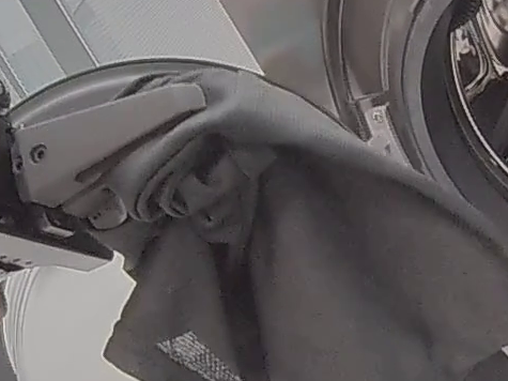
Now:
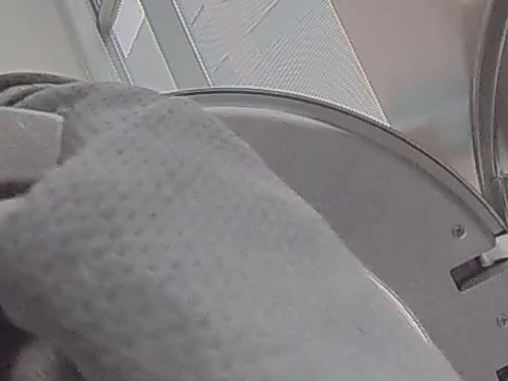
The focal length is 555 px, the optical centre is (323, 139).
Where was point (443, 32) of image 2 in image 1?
out of view
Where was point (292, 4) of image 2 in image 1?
out of view
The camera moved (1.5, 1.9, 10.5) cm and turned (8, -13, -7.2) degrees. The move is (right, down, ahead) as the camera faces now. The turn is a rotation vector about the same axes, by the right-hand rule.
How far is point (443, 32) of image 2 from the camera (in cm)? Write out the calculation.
Match in image 1: out of view, so can't triangulate
Depth by eye ~ 35.1 cm
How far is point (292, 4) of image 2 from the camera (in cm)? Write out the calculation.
Match in image 1: out of view, so can't triangulate
Depth by eye ~ 182.6 cm
